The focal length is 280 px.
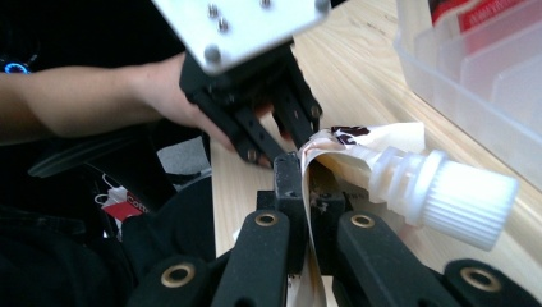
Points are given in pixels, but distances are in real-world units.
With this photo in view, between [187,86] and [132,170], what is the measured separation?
33.3cm

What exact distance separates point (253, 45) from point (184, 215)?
276 mm

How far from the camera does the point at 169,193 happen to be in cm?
50.8

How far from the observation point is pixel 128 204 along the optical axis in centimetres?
114.0

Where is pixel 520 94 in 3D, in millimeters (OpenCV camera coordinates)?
(151, -36, 165)

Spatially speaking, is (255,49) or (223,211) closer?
(255,49)

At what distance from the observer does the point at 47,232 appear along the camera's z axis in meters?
0.331

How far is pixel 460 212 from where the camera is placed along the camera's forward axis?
7.3cm

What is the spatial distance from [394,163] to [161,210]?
1.149ft

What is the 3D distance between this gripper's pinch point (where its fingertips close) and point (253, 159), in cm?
6.4

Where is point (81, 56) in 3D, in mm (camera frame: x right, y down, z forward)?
(-719, -371, 1047)

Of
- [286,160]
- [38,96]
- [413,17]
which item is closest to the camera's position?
[286,160]

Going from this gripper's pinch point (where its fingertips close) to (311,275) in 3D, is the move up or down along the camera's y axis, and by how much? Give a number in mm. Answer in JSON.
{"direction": "down", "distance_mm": 27}

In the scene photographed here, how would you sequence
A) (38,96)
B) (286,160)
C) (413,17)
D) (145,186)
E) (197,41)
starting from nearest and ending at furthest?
(286,160) < (197,41) < (413,17) < (38,96) < (145,186)

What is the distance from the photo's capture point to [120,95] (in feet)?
0.894

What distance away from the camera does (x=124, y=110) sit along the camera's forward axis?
28.7 centimetres

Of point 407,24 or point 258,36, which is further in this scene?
point 407,24

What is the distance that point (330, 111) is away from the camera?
30.0cm

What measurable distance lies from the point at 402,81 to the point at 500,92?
0.122 meters

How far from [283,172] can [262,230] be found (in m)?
0.028

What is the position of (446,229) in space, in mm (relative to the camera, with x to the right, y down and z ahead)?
(49, 21, 77)

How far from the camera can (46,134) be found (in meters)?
0.379

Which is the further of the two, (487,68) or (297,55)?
(297,55)

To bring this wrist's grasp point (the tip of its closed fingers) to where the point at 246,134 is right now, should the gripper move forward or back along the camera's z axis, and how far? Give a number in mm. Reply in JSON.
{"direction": "forward", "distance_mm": 61}

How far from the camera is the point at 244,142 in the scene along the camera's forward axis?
0.172 meters

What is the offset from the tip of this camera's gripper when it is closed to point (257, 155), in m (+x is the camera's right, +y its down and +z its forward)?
(-0.017, -0.008, 0.062)

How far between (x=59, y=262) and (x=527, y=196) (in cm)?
39.6
